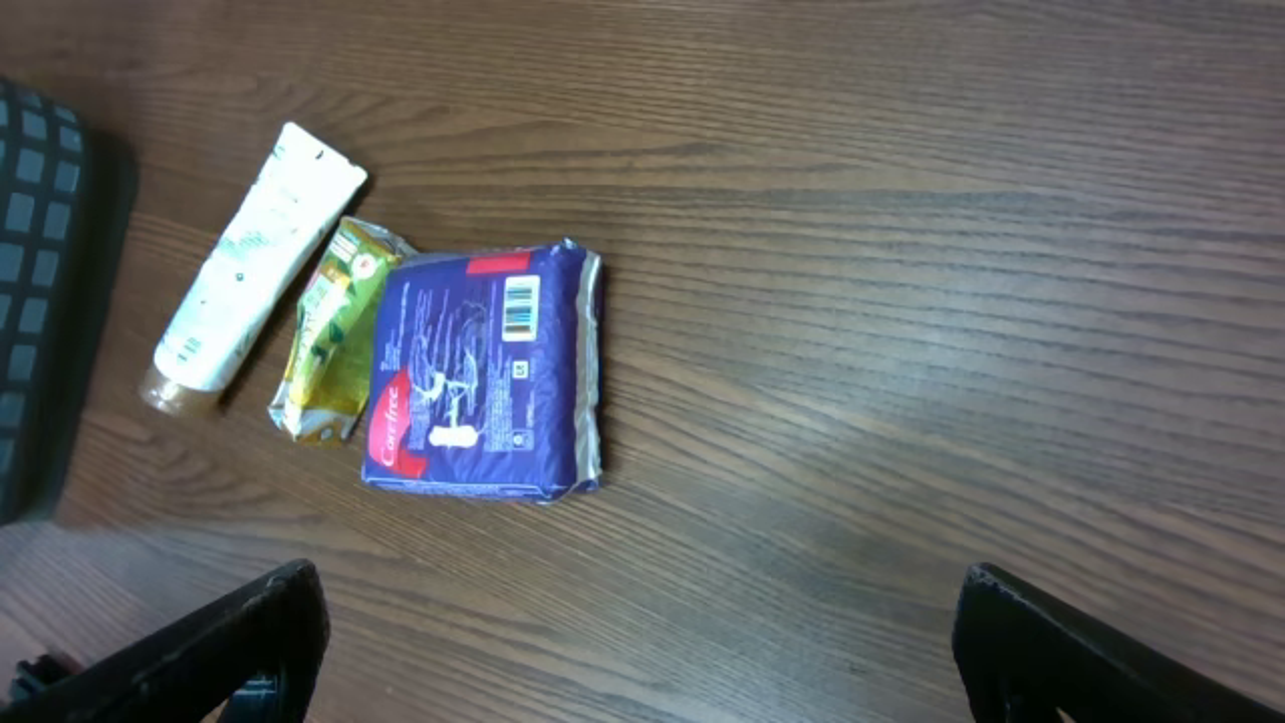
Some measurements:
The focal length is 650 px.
Direction in the image for moving the blue-purple packet to the tube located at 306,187? Answer up or down. Answer in JSON.
Answer: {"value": "up"}
To get to the barcode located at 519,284 in this view, which way must the tube slide, left or right? Answer in JSON.
Answer: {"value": "right"}
Is the tube too wide for the jaws at an opening of 0.024m? Answer in JSON.
Answer: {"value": true}
If the blue-purple packet located at 484,374 marks the destination, how far should the barcode located at 519,284 travel left/right, up/down and forward/back as the camera sees it? Use m. Use signs: + is right and down and forward. Answer in JSON.
Answer: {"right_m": -0.017, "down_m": 0.045, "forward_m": -0.001}
